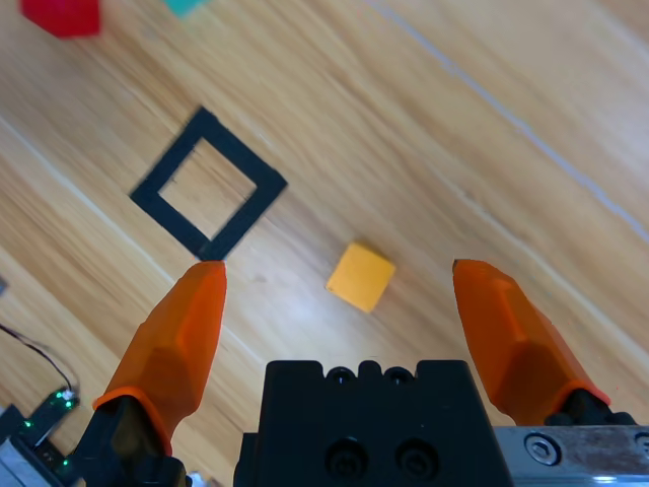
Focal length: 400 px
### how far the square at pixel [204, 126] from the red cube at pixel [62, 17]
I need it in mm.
136 mm

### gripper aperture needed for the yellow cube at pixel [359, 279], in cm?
4.1 cm

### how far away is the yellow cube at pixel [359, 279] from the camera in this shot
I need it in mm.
310 mm

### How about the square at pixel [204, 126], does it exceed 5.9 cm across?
Yes

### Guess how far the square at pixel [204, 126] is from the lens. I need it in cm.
33.9 cm

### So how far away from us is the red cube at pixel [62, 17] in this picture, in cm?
31.5 cm

